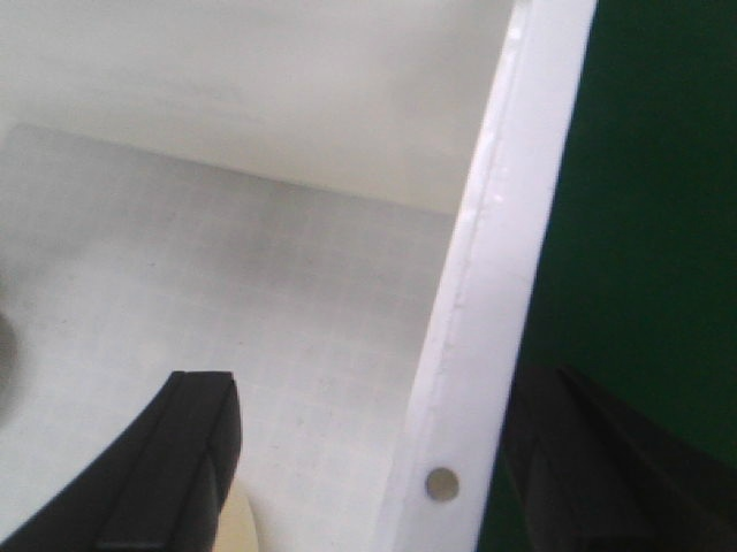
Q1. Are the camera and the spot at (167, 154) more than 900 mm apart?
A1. no

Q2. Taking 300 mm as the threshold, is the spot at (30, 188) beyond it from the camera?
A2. yes

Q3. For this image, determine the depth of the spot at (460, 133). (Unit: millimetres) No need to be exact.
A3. 262

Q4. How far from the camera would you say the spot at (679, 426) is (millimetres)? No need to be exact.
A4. 334

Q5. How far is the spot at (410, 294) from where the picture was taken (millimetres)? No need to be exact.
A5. 338

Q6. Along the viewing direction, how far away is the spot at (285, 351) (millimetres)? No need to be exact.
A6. 336

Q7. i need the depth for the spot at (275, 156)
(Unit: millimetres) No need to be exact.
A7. 344

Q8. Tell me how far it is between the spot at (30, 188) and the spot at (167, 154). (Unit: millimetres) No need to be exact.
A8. 98

